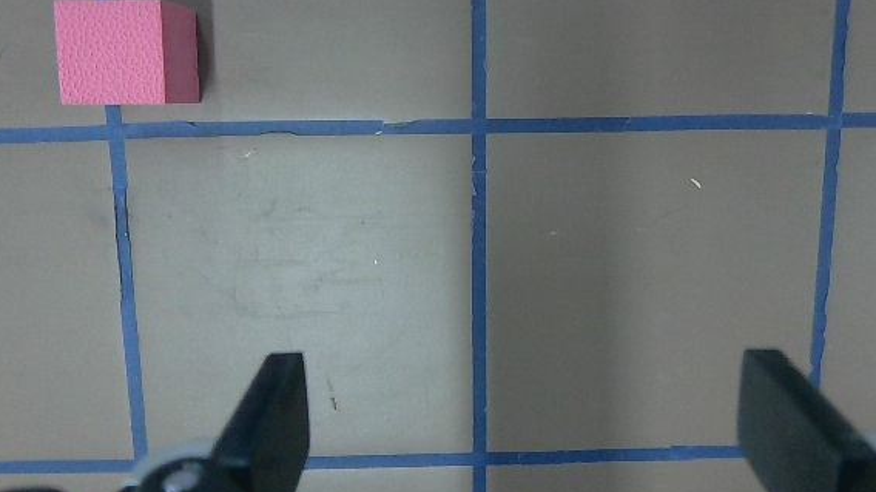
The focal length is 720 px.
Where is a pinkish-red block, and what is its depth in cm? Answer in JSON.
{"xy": [127, 51], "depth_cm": 41.0}
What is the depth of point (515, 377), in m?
0.509
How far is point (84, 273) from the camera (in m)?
0.490
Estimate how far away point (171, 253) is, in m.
0.489
